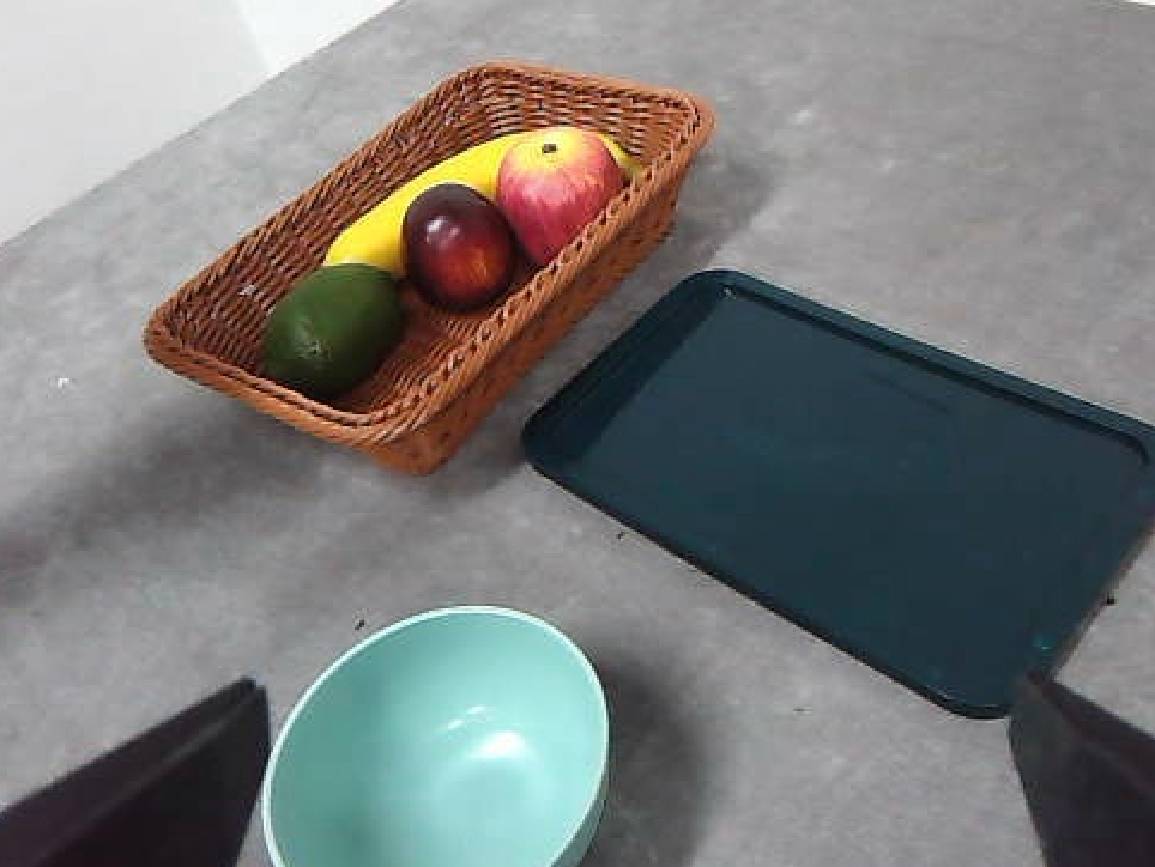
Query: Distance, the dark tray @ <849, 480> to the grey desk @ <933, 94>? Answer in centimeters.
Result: Best guess: 32.5 centimeters.
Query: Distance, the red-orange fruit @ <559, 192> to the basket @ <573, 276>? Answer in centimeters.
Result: Best guess: 6.0 centimeters.
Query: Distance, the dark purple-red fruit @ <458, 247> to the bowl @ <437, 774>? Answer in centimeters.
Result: Best guess: 28.2 centimeters.
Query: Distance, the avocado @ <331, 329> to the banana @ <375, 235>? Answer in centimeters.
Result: Best guess: 8.6 centimeters.
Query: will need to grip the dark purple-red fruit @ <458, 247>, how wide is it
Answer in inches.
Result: Close to 2.3 inches.
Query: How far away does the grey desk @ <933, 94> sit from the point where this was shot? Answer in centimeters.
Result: 68.2 centimeters from the camera.
